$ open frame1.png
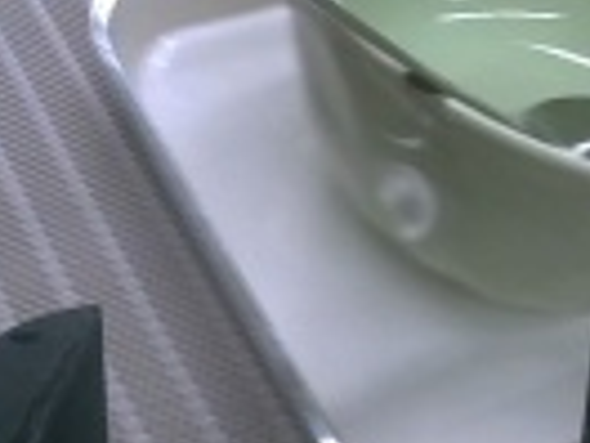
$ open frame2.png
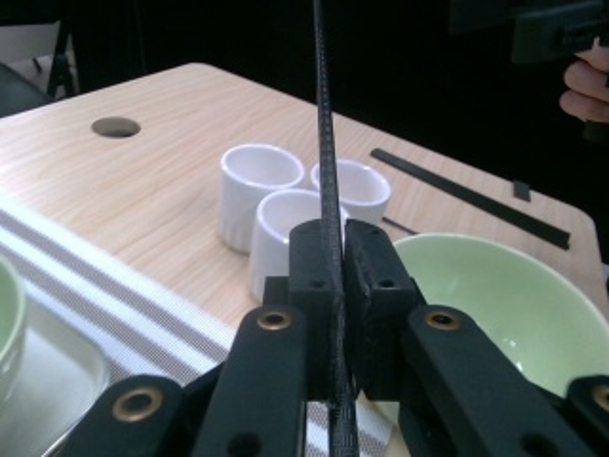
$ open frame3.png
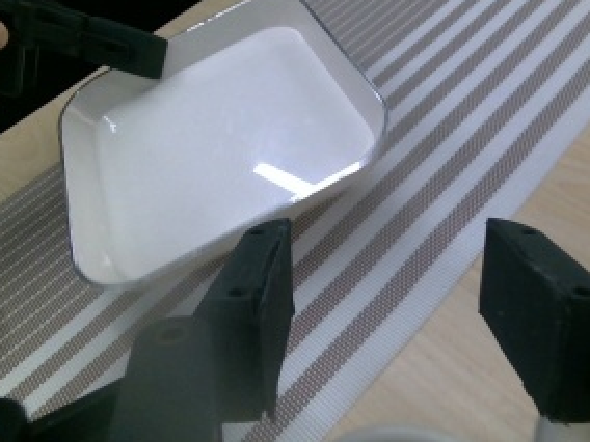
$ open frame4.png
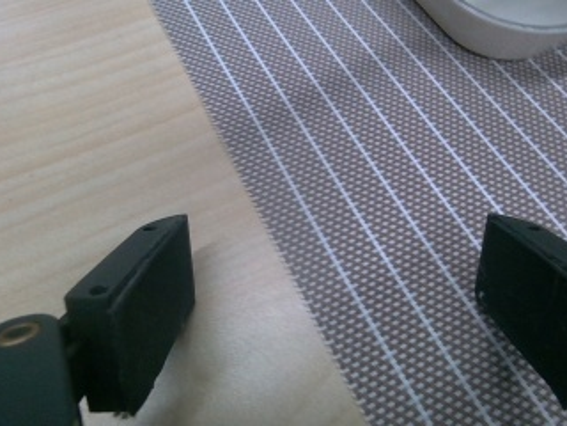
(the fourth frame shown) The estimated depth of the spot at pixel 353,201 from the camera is 115 mm.
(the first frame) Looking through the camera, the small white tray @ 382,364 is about 193 mm away.
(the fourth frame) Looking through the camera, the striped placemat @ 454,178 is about 117 mm away.
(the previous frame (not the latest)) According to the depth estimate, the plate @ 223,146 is 240 mm from the camera.
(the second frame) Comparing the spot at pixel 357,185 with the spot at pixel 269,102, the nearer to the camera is the spot at pixel 357,185.
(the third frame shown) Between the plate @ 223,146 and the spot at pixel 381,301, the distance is 113 mm.
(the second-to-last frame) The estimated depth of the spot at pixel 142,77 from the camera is 275 mm.
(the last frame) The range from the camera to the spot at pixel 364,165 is 120 mm.
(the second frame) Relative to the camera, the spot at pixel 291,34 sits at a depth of 1220 mm.
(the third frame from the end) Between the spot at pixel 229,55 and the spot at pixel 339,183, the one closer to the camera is the spot at pixel 339,183.
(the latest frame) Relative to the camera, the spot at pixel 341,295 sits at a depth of 103 mm.
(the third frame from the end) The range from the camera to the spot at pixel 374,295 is 76 mm.
